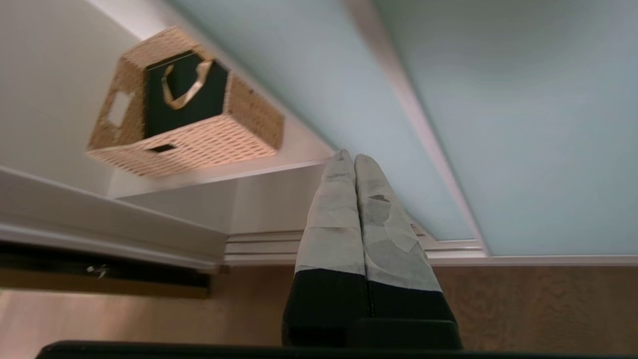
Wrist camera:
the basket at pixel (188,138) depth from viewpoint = 55 centimetres
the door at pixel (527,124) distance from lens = 23 centimetres
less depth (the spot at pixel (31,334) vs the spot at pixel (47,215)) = the spot at pixel (47,215)
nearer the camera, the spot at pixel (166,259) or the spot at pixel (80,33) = the spot at pixel (80,33)
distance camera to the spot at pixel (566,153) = 27 centimetres
